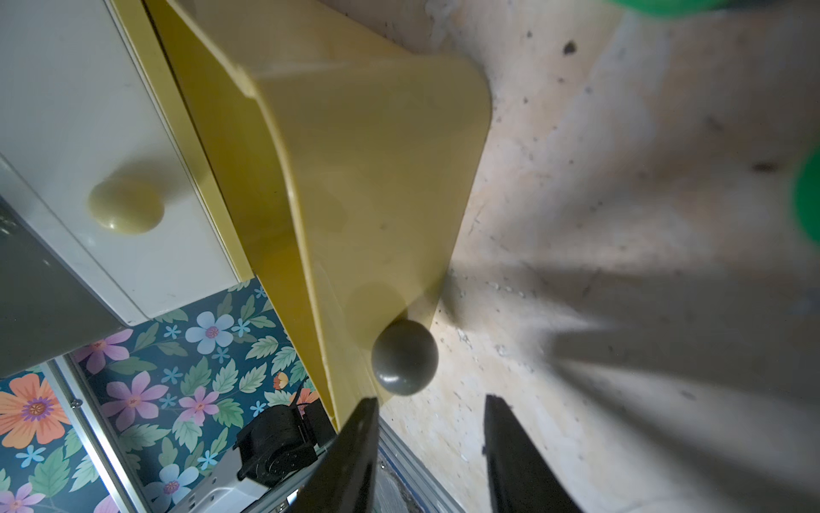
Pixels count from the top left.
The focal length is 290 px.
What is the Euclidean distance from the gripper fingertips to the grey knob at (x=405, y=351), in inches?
I estimate 0.9 in.
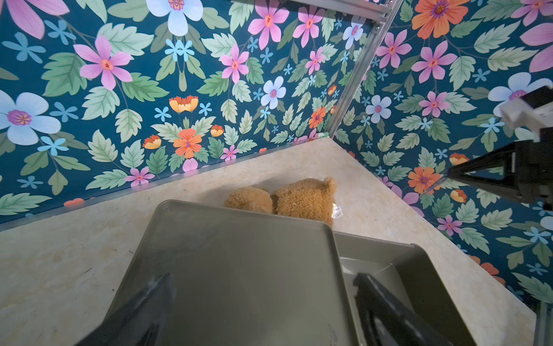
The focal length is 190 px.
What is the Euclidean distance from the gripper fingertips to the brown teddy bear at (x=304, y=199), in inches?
I estimate 11.3 in.
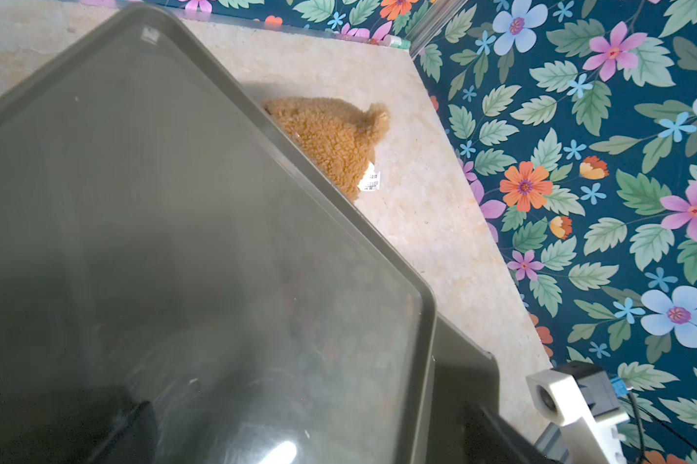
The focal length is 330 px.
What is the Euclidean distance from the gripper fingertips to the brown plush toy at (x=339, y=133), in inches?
I estimate 9.9 in.
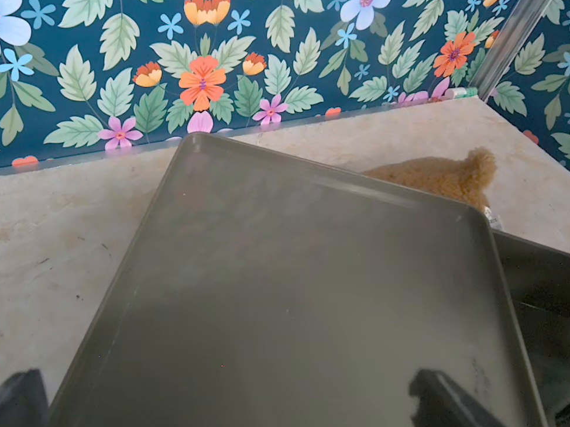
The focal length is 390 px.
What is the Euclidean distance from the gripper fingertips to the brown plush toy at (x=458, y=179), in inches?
I estimate 14.2 in.
